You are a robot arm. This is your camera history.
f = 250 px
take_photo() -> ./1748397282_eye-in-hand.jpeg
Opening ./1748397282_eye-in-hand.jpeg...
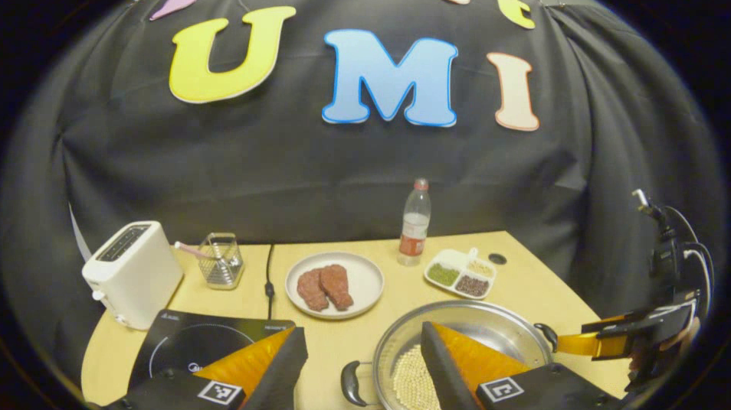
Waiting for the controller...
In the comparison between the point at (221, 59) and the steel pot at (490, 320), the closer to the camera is the steel pot at (490, 320).
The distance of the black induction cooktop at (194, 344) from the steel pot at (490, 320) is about 511 millimetres.
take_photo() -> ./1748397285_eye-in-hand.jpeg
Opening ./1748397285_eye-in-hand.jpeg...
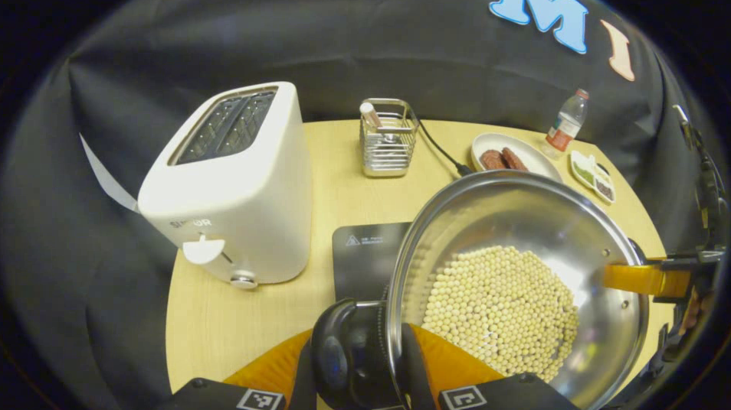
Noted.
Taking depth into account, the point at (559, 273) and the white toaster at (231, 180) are 340 millimetres apart.
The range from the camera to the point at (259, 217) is 163 millimetres.
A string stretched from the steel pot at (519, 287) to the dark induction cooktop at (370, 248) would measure 168 millimetres.
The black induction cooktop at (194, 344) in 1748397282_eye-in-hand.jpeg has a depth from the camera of 262 millimetres.
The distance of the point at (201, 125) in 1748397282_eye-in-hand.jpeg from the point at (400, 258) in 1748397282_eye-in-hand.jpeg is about 639 millimetres.
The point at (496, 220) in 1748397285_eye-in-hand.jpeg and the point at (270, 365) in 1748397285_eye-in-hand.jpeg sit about 241 millimetres from each other.
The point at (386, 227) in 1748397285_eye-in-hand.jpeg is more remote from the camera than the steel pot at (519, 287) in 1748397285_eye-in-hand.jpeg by 72 millimetres.
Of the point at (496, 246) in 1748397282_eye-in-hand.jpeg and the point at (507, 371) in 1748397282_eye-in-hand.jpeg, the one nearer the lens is the point at (507, 371) in 1748397282_eye-in-hand.jpeg.
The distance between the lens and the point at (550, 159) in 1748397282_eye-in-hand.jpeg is 690 millimetres.
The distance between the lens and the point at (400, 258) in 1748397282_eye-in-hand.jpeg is 603 millimetres.
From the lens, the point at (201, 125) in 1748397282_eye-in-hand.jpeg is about 482 millimetres away.
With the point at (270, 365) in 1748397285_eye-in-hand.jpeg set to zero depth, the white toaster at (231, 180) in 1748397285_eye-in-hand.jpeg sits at 60 millimetres.
